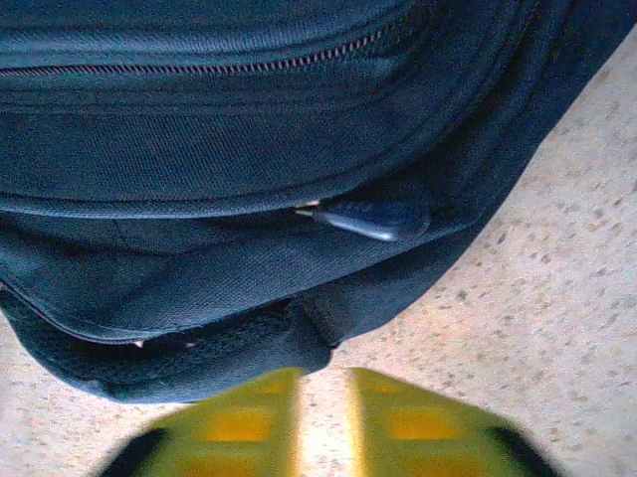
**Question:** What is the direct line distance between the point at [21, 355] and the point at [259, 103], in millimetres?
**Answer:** 254 millimetres

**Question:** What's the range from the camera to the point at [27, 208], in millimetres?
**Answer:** 128 millimetres

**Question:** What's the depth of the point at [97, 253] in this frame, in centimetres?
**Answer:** 14.3 centimetres

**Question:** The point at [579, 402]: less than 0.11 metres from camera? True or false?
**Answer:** false

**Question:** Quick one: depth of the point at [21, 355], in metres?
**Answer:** 0.259 metres

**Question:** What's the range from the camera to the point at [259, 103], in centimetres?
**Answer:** 12.8 centimetres

